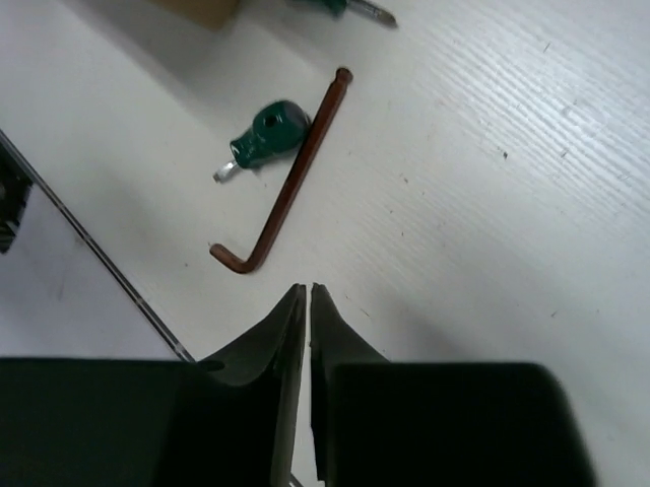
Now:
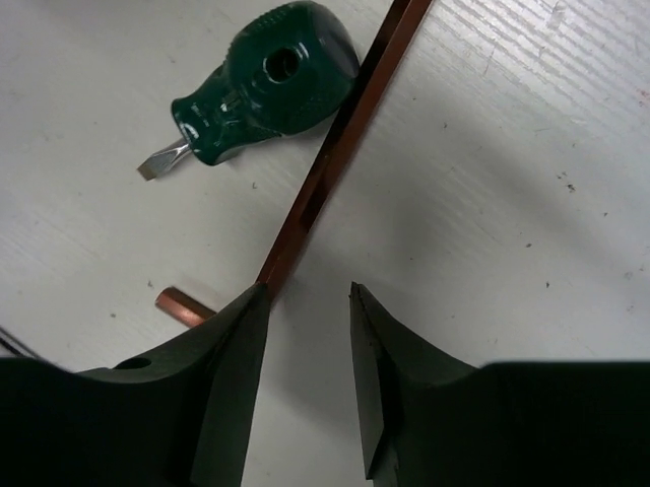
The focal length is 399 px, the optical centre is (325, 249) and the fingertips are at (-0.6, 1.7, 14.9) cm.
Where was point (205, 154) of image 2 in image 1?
[242, 162]
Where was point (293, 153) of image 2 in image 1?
[283, 168]
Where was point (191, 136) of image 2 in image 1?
[236, 153]
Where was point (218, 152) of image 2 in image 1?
[248, 161]
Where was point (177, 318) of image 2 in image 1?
[219, 259]
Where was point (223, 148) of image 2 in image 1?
[250, 159]
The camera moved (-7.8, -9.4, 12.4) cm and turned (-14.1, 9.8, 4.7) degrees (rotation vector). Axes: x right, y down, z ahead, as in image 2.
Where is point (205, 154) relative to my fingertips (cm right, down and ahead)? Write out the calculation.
Match in image 1: (242, 162)
Lens distortion: small
Without the rotation = (242, 162) rotated by (14.1, -9.8, -4.7) degrees = (143, 54)
Parallax in y = 54 - 154 = -100 px
Pixels from centre = 54 - 249 = -195 px
Depth = (focal length * move down - pixels from centre * move ahead) / parallax = (399 * (-9.4) - (-195) * 12.4) / (-100) = (-3750.6 - (-2418)) / (-100) = -1332.6 / (-100) = 13.3 cm
Right of the camera = (x - centre x) * depth / focal length = (205 - 325) * 13.3 / 399 = -4.0 cm
Down from the camera = (y - centre y) * depth / focal length = (154 - 249) * 13.3 / 399 = -3.2 cm
Offset = (right, down, depth) - fingertips = (-4.0, -3.2, 13.3) - (-0.6, 1.7, 14.9) = (-3.4, -4.9, -1.6) cm
Would closing now pinch that exact spot? no
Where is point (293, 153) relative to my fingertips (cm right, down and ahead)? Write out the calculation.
Match in image 1: (283, 168)
Lens distortion: small
Without the rotation = (283, 168) rotated by (14.1, -9.8, -4.7) degrees = (193, 60)
Parallax in x = 193 - 293 = -100 px
Pixels from centre = 193 - 325 = -132 px
Depth = (focal length * move right - pixels from centre * move ahead) / parallax = (399 * (-7.8) - (-132) * 12.4) / (-100) = (-3112.2 - (-1636.8)) / (-100) = -1475.4 / (-100) = 14.8 cm
Right of the camera = (x - centre x) * depth / focal length = (293 - 325) * 14.8 / 399 = -1.2 cm
Down from the camera = (y - centre y) * depth / focal length = (153 - 249) * 14.8 / 399 = -3.6 cm
Offset = (right, down, depth) - fingertips = (-1.2, -3.6, 14.8) - (-0.6, 1.7, 14.9) = (-0.6, -5.3, -0.1) cm
Would closing now pinch that exact spot? no
